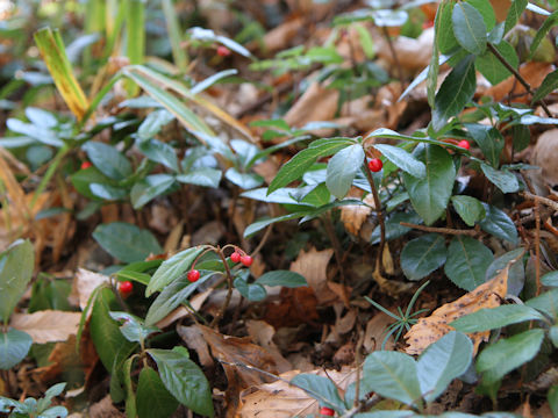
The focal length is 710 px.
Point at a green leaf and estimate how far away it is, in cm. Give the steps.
Pixel: (495, 318)
Endpoints: (450, 324), (541, 314)
Span in pixels = √((541 − 450)² + (324 − 314)²) = 92 px
Physical span ≈ 3.8 cm
Depth = focal length × physical span / span in pixels = 710 × 3.8 / 92 = 29.3 cm
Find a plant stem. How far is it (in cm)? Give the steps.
Pixel: (379, 218)
Endpoints: (365, 161), (380, 274)
Span in pixels = √((380 − 365)² + (274 − 161)²) = 114 px
Physical span ≈ 5.9 cm
Depth = focal length × physical span / span in pixels = 710 × 5.9 / 114 = 36.7 cm
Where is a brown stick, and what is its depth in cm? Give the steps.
Pixel: (441, 229)
Endpoints: (399, 223), (478, 233)
Span in pixels = √((478 − 399)² + (233 − 223)²) = 80 px
Physical span ≈ 4.0 cm
Depth = focal length × physical span / span in pixels = 710 × 4.0 / 80 = 35.5 cm
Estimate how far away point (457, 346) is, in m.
0.296
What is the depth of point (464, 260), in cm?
35.7
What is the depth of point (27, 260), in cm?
41.2
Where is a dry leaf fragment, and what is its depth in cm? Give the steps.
Pixel: (456, 311)
Endpoints: (406, 350), (507, 282)
Span in pixels = √((507 − 406)² + (350 − 282)²) = 122 px
Physical span ≈ 5.7 cm
Depth = focal length × physical span / span in pixels = 710 × 5.7 / 122 = 33.2 cm
